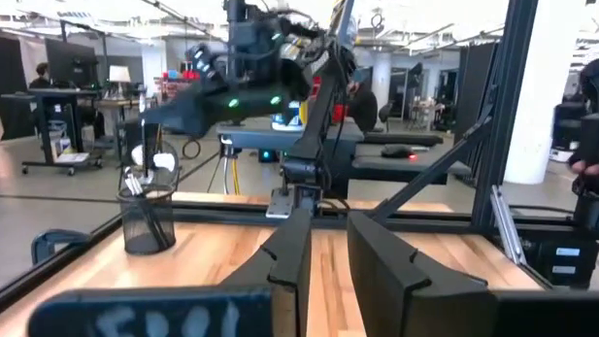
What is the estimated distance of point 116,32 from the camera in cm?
439.7

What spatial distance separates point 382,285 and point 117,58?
5.288 meters

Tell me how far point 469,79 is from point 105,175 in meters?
4.297

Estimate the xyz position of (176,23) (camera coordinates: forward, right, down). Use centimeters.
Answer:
(442.2, -173.7, -203.8)

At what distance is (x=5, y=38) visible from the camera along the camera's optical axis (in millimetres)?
3972

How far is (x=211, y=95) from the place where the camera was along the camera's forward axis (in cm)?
43.4

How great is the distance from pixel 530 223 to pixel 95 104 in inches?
174.48

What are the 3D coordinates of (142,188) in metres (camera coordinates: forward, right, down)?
(0.525, -0.262, 0.034)

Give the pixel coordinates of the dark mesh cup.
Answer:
[146,224]

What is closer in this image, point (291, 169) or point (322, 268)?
point (322, 268)

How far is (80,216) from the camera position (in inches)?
97.86

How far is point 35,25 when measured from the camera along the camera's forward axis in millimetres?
4273

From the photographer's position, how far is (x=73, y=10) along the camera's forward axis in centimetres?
423.9

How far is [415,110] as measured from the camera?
4320 mm

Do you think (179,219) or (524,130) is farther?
(524,130)

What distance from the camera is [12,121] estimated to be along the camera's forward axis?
391.5 centimetres

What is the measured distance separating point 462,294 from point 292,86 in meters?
0.461

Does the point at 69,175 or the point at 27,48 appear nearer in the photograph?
the point at 69,175
